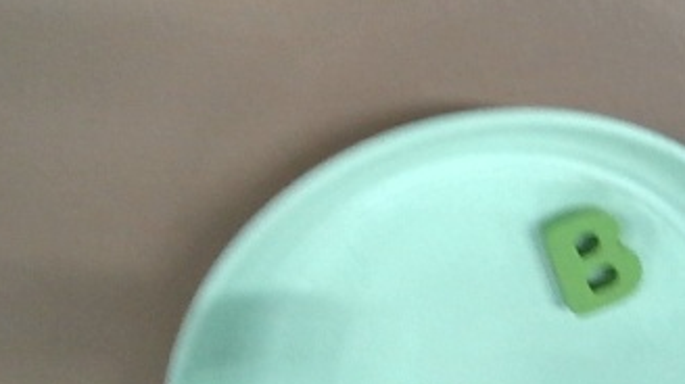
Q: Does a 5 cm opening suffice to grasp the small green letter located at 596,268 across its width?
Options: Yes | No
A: Yes
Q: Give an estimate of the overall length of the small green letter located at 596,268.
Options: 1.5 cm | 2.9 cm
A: 2.9 cm
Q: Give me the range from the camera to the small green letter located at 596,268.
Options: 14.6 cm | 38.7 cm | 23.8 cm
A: 23.8 cm
